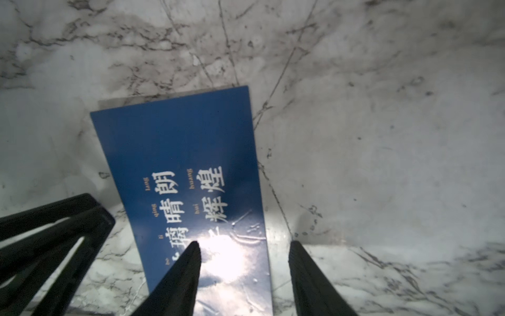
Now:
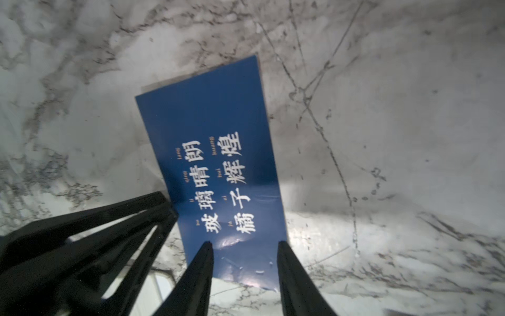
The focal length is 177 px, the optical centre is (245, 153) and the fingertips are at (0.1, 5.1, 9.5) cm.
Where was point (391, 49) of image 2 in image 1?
[322, 96]
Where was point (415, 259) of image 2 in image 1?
[348, 286]
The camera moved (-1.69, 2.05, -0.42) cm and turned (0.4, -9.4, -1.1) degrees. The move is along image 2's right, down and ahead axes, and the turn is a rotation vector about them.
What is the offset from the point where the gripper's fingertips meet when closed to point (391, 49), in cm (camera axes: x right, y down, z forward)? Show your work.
In image 1: (322, 96)
Lens distortion: small
Without the rotation = (322, 96) rotated by (-0.4, 9.4, 1.1) degrees = (361, 94)
Disparity in y = 94 - 49 = 45 px
Pixels from centre = 94 - 153 = -59 px
Depth = (focal length · move down - pixels from centre · move ahead) / disparity = (177 · 2.05 - (-59) · (-0.42)) / 45 = (362.85 - 24.78) / 45 = 338.07 / 45 = 7.5 cm
Right of the camera ≈ 6.2 cm
Down from the camera ≈ -4.1 cm
Offset = (right, down, depth) - fingertips = (6.2, -4.1, 7.5) - (0.1, 5.1, 9.5) = (6.1, -9.2, -2.0) cm
Between the fingers? no
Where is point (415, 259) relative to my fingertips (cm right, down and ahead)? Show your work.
In image 1: (348, 286)
Lens distortion: small
Without the rotation = (348, 286) rotated by (-0.4, 9.4, 1.1) degrees = (389, 307)
Disparity in y = 307 - 259 = 48 px
Pixels from centre = 307 - 153 = 154 px
Depth = (focal length · move down - pixels from centre · move ahead) / disparity = (177 · 2.05 - 154 · (-0.42)) / 48 = (362.85 - (-64.68)) / 48 = 427.53 / 48 = 8.9 cm
Right of the camera ≈ 8.6 cm
Down from the camera ≈ 5.0 cm
Offset = (right, down, depth) - fingertips = (8.6, 5.0, 8.9) - (0.1, 5.1, 9.5) = (8.5, -0.1, -0.6) cm
Between the fingers? no
